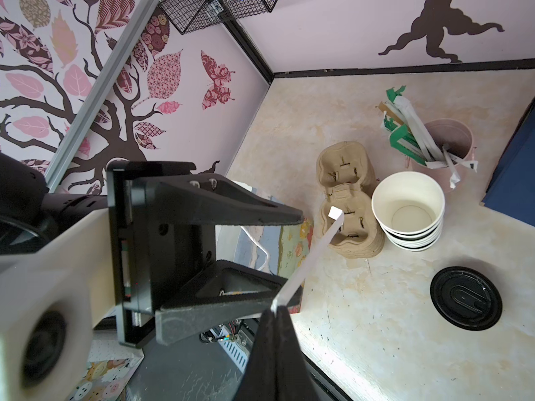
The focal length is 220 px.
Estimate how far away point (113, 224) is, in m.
0.119
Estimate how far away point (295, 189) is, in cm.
67.0
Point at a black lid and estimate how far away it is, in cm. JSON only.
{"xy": [465, 297], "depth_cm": 37.7}
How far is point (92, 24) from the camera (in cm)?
54.7
